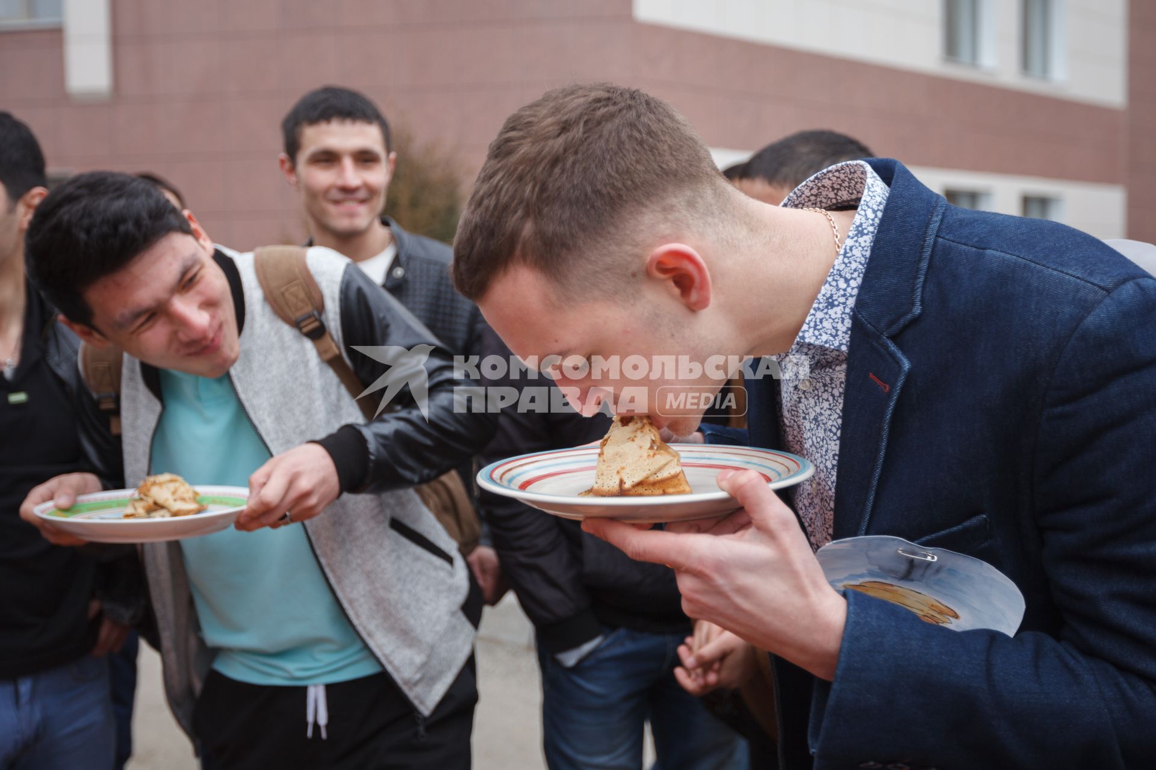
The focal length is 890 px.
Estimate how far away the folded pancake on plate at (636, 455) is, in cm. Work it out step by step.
Endpoints: (584, 493), (690, 492)
Physical size ≈ 20.7 cm
Size in pixels = √((690 - 584)² + (493 - 492)²) = 106 px
Distance = focal length × physical size / size in pixels = 890 × 20.7 / 106 = 173.8 cm
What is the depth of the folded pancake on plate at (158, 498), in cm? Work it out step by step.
Endpoints: (124, 512), (205, 508)
Physical size ≈ 20.1 cm
Size in pixels = √((205 - 124)² + (512 - 508)²) = 81 px
Distance = focal length × physical size / size in pixels = 890 × 20.1 / 81 = 220.9 cm
